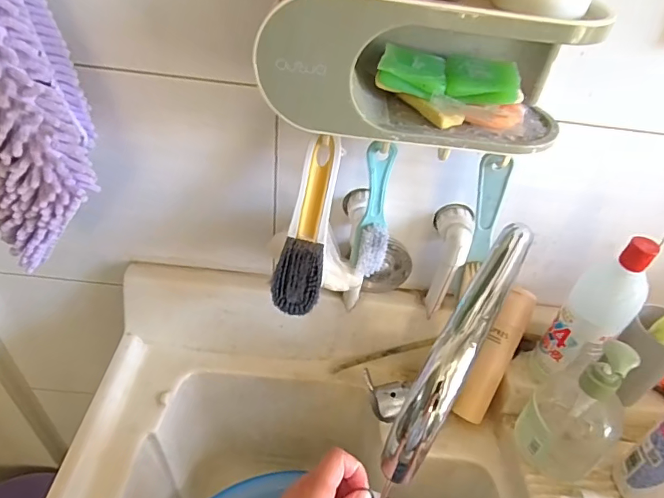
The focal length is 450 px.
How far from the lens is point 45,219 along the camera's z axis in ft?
1.254

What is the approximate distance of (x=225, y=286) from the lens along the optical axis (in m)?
0.583

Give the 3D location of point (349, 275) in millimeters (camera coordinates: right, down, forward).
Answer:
(20, 29, 505)

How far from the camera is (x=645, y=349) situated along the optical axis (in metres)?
0.475

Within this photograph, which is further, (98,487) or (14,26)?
(98,487)

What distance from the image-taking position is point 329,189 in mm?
431

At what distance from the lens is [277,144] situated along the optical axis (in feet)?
1.535

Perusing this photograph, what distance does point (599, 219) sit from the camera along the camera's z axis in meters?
0.515

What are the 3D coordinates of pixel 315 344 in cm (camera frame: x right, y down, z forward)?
(-2.1, 12.6, 59.4)

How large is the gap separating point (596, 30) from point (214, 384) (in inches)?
21.20

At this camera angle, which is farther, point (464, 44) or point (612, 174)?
point (612, 174)

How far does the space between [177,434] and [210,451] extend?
104mm

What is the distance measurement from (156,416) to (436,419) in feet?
1.319

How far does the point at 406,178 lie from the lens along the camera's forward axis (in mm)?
481

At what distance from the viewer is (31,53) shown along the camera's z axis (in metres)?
0.338

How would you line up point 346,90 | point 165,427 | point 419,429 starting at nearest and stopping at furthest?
1. point 419,429
2. point 346,90
3. point 165,427

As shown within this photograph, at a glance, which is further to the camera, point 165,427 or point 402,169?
point 165,427

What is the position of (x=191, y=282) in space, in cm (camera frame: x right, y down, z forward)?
(-18.1, 4.3, 58.3)

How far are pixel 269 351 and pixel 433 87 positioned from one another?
15.25 inches

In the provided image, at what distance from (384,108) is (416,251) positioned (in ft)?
0.743

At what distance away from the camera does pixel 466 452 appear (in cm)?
54.5

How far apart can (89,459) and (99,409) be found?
0.052 m

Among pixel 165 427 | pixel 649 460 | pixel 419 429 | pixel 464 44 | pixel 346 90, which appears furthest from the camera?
pixel 165 427
